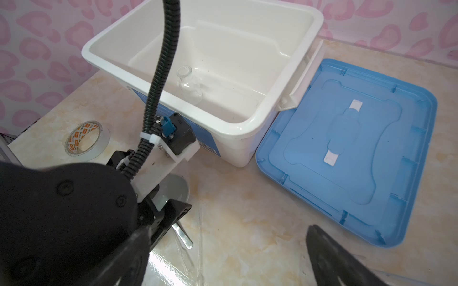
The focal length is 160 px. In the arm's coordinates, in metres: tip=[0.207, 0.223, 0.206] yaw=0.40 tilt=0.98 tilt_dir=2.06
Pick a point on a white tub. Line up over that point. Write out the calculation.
White tub: at (247, 129)
Going straight down, the gripper lands at: (242, 237)
Gap right in the picture ≈ 0.018 m
Gap up in the picture ≈ 0.086 m
Picture right, in the arm's axes = (cos(yaw), sin(yaw)) = (cos(0.40), sin(0.40)) = (0.921, 0.389)
Picture up, in the arm's axes = (-sin(yaw), cos(yaw)) = (-0.389, 0.921)
Move = gap right * picture right + gap up * picture up = 0.018 * (0.921, 0.389) + 0.086 * (-0.389, 0.921) = (-0.017, 0.086) m
New position = tip + move = (0.207, 0.223) + (-0.017, 0.086) = (0.190, 0.309) m
Length of the move = sqrt((-0.017)^2 + 0.086^2) = 0.088 m
Lined up already (within 0.02 m)? 0.088 >= 0.02, so no
